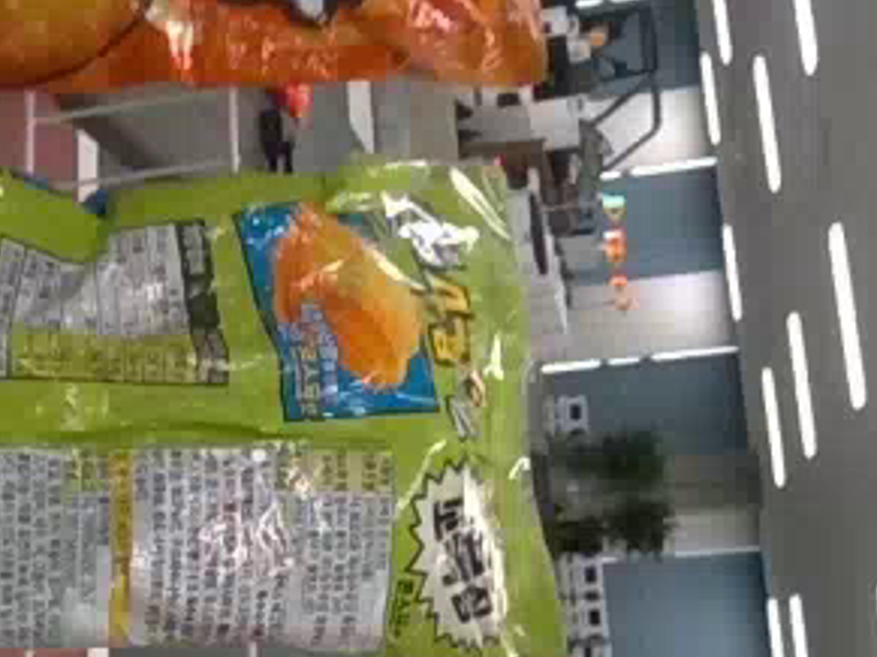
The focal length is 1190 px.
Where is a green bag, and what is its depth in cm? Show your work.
Pixel: (131, 417)
Edges: (120, 188), (136, 643)
Size in the image = sqrt((136 - 120)^2 + (643 - 188)^2) = 455 px
Physical size ≈ 13.2 cm
Depth = focal length * physical size / size in the image = 1190 * 13.2 / 455 = 34.5 cm
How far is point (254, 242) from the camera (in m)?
0.34
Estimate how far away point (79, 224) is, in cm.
33.9
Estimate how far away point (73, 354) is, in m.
0.32
